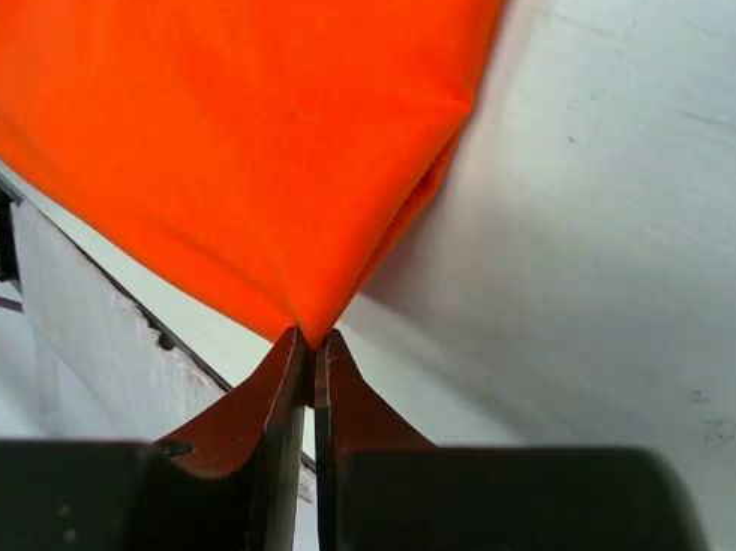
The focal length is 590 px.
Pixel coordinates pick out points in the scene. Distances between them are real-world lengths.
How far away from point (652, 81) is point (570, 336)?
0.057 meters

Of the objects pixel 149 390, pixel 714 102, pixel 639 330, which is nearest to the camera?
pixel 714 102

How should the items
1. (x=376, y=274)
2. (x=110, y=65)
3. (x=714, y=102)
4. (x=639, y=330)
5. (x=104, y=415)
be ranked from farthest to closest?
(x=104, y=415) → (x=110, y=65) → (x=376, y=274) → (x=639, y=330) → (x=714, y=102)

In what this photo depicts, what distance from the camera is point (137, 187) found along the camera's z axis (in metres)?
0.199

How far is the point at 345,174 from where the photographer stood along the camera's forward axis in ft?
0.501

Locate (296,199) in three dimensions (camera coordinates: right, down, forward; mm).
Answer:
(-20, -21, 163)

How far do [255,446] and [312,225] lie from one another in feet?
0.306

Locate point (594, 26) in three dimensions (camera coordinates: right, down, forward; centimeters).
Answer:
(4.4, -4.8, 11.5)

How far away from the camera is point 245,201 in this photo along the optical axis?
174mm

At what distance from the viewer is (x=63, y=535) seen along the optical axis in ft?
0.096

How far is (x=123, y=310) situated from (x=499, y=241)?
21.0cm

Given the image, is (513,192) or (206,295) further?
(206,295)

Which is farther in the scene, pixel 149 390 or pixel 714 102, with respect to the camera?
pixel 149 390

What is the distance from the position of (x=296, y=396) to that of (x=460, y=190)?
0.237 ft

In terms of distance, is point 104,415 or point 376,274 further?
point 104,415

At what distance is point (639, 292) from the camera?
0.408ft

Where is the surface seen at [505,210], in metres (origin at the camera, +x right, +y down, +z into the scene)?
(0.032, -0.015, 0.139)

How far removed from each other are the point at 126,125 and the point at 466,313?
13.3 centimetres

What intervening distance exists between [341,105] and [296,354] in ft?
0.221

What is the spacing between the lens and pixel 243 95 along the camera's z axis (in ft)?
0.554

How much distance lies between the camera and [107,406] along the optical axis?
1.137ft

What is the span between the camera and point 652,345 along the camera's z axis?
0.126 m

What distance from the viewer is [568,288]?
13.4 centimetres
